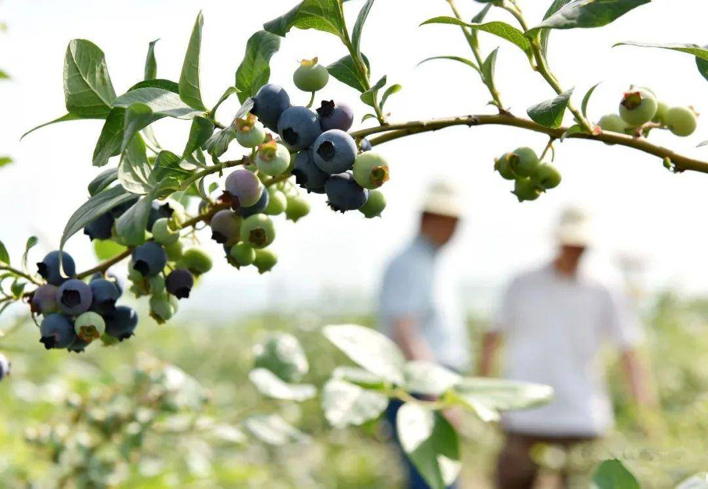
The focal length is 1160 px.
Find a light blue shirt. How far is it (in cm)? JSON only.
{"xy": [425, 302], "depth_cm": 448.1}
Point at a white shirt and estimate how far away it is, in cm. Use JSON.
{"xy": [563, 348], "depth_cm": 475.8}
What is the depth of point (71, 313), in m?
2.064
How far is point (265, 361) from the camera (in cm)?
256.9
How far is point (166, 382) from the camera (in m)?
2.623
